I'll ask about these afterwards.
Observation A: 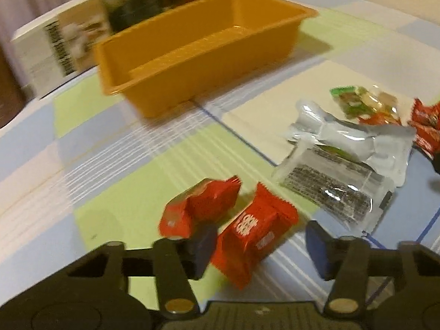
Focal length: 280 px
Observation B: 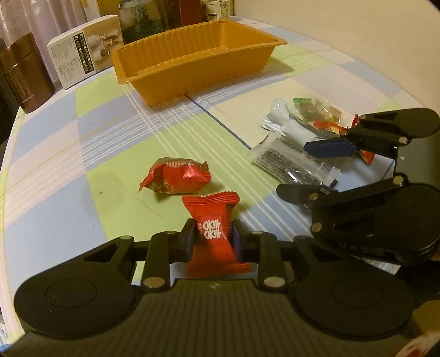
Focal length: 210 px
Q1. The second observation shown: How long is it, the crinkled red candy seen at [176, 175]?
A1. My estimate is 5.5 cm.

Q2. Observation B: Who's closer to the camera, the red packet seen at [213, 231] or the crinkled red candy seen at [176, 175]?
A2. The nearer one is the red packet.

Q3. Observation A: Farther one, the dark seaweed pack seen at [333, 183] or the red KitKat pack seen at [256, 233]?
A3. The dark seaweed pack is deeper.

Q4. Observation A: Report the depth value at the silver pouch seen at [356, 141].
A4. The depth is 22.5 cm.

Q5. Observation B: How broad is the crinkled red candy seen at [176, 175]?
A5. Just about 3.5 cm.

